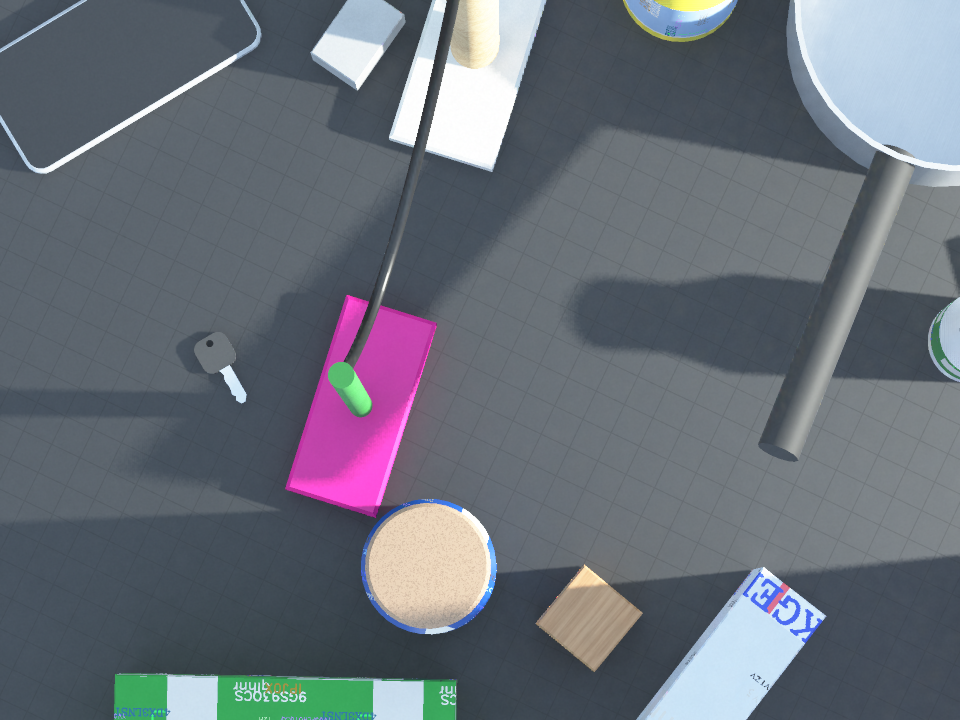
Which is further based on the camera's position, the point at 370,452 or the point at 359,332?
the point at 370,452

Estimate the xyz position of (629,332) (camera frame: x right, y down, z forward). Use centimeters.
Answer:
(8.0, -1.5, 211.4)

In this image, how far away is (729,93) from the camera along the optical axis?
2122mm

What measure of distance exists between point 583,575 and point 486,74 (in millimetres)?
275

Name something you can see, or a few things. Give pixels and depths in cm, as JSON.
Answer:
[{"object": "block", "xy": [358, 39], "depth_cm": 209.6}, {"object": "jar", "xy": [428, 566], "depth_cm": 200.2}]

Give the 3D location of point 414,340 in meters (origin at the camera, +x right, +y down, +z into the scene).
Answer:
(-0.035, -0.010, 2.099)

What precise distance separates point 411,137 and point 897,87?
10.38 inches

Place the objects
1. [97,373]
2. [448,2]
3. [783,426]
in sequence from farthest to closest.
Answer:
[97,373] > [783,426] > [448,2]

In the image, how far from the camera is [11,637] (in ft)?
6.906

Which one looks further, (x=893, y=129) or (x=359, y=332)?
(x=893, y=129)

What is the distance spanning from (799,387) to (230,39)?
1.222ft

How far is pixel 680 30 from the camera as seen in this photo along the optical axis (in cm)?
208.4

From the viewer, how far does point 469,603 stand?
2000 mm

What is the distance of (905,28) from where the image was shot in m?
2.120

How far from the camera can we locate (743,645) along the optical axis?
201.4cm

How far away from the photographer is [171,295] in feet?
6.945

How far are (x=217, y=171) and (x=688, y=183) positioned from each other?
0.835 ft

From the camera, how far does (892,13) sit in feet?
6.958
